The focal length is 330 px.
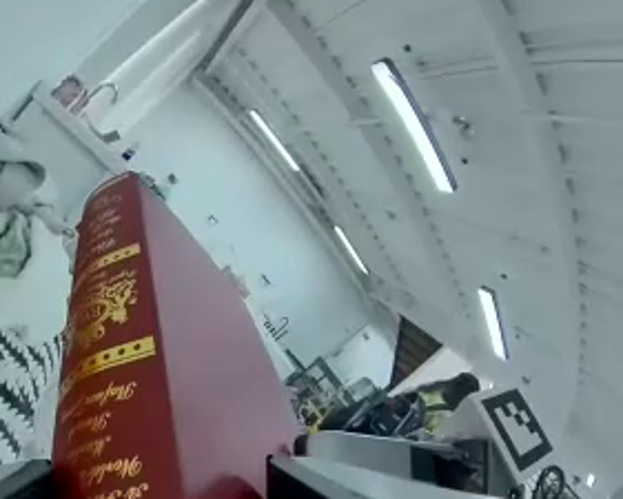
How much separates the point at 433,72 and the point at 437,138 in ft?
2.06

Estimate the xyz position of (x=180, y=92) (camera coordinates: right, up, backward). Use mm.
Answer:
(-1595, 2204, -4215)

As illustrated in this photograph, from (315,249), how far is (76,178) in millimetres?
4439

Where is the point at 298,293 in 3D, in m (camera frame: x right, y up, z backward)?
(-0.187, -0.674, -5.306)

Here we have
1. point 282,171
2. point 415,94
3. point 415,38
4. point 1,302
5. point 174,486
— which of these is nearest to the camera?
point 174,486

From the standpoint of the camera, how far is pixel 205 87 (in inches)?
172.27

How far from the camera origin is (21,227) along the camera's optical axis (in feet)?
1.64

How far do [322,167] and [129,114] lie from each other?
2.65 m

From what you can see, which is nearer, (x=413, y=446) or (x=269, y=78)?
(x=413, y=446)

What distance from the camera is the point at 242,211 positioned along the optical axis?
15.647 feet

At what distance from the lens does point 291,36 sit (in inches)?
117.76

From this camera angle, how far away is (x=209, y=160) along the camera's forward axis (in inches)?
176.17

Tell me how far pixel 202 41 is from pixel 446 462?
14.443 feet

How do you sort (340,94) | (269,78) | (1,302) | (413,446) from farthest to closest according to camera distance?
(269,78), (340,94), (1,302), (413,446)

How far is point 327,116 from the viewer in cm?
393.3

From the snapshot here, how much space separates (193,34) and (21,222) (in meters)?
3.35

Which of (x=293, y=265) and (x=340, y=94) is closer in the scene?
(x=340, y=94)

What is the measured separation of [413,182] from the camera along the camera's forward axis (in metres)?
3.83

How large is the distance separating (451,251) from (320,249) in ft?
6.37

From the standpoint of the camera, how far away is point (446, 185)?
9.275 feet

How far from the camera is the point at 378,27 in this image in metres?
2.56

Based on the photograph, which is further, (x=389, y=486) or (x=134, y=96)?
(x=134, y=96)

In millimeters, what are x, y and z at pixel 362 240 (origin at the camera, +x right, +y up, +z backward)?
(748, 132, -5309)
